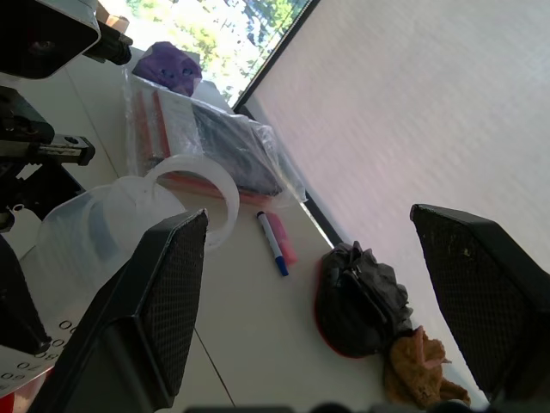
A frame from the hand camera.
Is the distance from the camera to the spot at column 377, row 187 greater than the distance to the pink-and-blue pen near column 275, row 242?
Yep
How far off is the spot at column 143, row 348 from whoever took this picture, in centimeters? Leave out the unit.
6.1
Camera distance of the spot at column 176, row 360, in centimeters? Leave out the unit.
7.3
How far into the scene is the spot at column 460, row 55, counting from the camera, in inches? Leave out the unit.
29.0
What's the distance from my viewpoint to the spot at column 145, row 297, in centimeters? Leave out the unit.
6.1
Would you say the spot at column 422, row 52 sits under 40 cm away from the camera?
Nope
